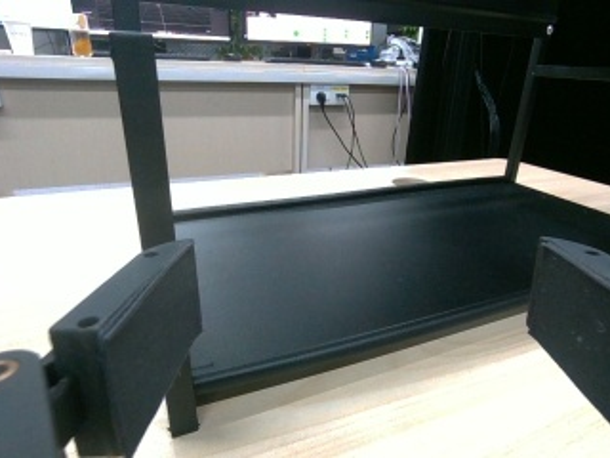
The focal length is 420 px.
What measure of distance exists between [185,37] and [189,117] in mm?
466

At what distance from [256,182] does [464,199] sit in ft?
0.67

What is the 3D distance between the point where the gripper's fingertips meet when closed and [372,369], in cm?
6.6

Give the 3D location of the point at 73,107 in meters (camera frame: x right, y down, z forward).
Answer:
(-0.684, -0.359, 1.266)

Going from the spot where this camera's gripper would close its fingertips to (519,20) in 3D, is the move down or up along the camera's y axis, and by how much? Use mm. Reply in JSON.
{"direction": "up", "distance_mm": 178}

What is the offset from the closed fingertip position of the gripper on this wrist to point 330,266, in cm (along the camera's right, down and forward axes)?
(-0.2, 1.3, 11.5)

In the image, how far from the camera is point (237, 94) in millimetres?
1389

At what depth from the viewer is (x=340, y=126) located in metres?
1.56

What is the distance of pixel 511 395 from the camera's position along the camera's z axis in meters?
0.14

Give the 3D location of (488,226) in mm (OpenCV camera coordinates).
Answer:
(133, -2, 291)

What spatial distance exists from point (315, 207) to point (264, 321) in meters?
0.16

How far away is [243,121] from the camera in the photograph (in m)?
1.43

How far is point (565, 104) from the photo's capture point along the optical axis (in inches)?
41.32

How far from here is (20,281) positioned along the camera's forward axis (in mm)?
229

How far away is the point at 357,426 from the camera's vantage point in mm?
132

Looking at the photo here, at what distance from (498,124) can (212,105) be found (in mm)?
909

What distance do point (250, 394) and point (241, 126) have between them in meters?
1.37

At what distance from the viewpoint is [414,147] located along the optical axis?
137.0 centimetres

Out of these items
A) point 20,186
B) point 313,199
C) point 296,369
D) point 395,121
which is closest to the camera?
point 296,369

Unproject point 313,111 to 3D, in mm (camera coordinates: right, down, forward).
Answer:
(33, -424, 1502)

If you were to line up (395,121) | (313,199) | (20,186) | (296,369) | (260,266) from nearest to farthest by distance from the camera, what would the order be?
(296,369) → (260,266) → (313,199) → (20,186) → (395,121)

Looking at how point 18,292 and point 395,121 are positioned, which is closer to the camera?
point 18,292

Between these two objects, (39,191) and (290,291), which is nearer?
(290,291)

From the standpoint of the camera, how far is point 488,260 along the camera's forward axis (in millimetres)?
237

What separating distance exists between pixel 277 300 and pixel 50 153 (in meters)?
1.36

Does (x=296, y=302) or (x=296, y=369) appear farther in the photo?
(x=296, y=302)

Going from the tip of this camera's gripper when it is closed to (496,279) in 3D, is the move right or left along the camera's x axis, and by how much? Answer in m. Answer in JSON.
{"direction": "right", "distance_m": 0.086}
